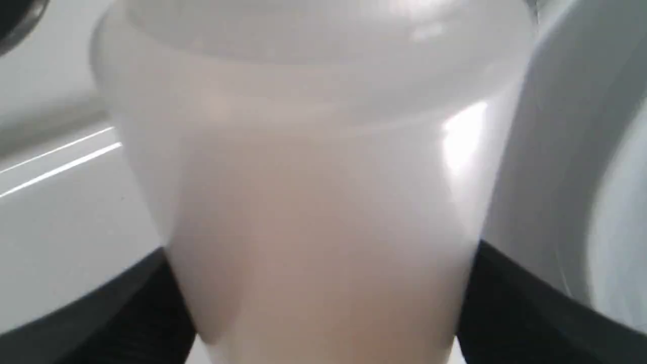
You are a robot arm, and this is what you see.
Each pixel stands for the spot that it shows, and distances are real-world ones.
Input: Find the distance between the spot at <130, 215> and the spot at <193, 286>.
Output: Looks like 17.7cm.
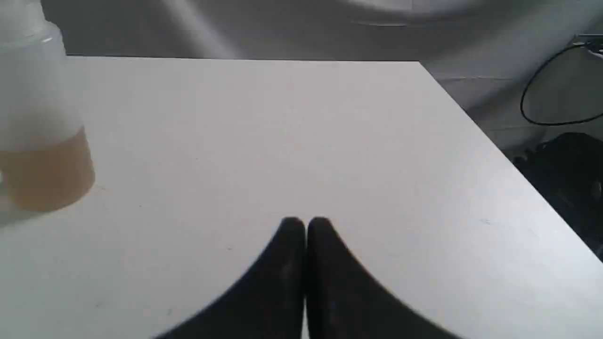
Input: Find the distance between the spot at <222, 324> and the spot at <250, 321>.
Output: Looks like 0.4cm.
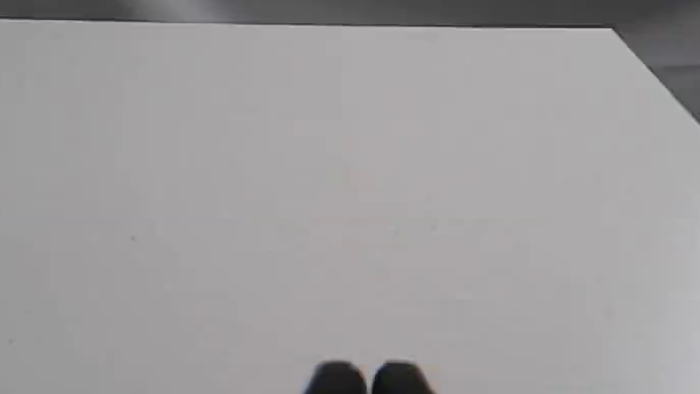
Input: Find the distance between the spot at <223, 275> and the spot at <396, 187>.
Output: Looks like 13.2cm.
